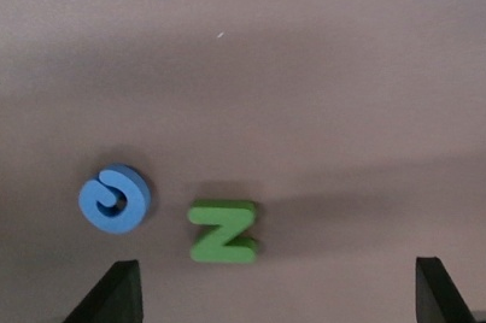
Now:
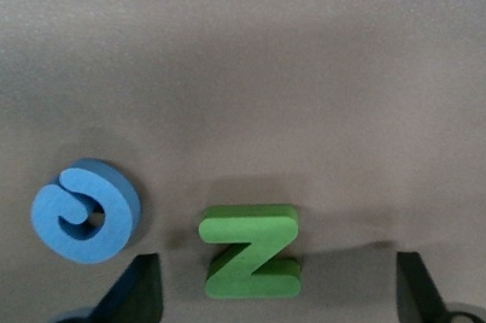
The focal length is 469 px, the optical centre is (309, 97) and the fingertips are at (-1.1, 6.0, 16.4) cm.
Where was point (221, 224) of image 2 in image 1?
[202, 212]
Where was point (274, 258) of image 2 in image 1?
[238, 236]
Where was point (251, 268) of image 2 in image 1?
[222, 241]
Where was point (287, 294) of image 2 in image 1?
[246, 261]
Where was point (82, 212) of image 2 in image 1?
[112, 199]
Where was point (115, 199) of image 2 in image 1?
[134, 191]
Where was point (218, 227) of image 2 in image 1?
[201, 213]
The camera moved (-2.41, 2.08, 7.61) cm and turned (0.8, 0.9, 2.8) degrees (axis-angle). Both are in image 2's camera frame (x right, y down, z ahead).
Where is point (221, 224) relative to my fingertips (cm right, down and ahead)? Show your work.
Same point in image 1: (202, 212)
Lens distortion: small
Without the rotation = (202, 212) rotated by (-0.8, -0.9, -2.8) degrees = (200, 225)
Disparity in x = 200 - 221 = -21 px
Pixels from centre = 200 - 309 = -109 px
Depth = (focal length * move right - pixels from centre * move ahead) / disparity = (469 * (-2.41) - (-109) * 7.61) / (-21) = (-1130.29 - (-829.49)) / (-21) = -300.8 / (-21) = 14.3 cm
Right of the camera = (x - centre x) * depth / focal length = (221 - 309) * 14.3 / 469 = -2.7 cm
Down from the camera = (y - centre y) * depth / focal length = (224 - 97) * 14.3 / 469 = 3.9 cm
From the fingertips = (right, down, depth) - fingertips = (-2.7, 3.9, 14.3) - (-1.1, 6.0, 16.4) = (-1.6, -2.1, -2.1) cm
Between the fingers? no
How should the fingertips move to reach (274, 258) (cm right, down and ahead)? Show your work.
Same point in image 1: (238, 236)
Lens distortion: small
Without the rotation = (238, 236) rotated by (-0.8, -0.9, -2.8) degrees = (237, 247)
Disparity in x = 237 - 274 = -37 px
Pixels from centre = 237 - 309 = -72 px
Depth = (focal length * move right - pixels from centre * move ahead) / disparity = (469 * (-2.41) - (-72) * 7.61) / (-37) = (-1130.29 - (-547.92)) / (-37) = -582.37 / (-37) = 15.7 cm
Right of the camera = (x - centre x) * depth / focal length = (274 - 309) * 15.7 / 469 = -1.2 cm
Down from the camera = (y - centre y) * depth / focal length = (258 - 97) * 15.7 / 469 = 5.4 cm
From the fingertips = (right, down, depth) - fingertips = (-1.2, 5.4, 15.7) - (-1.1, 6.0, 16.4) = (-0.1, -0.6, -0.7) cm
Between the fingers? yes
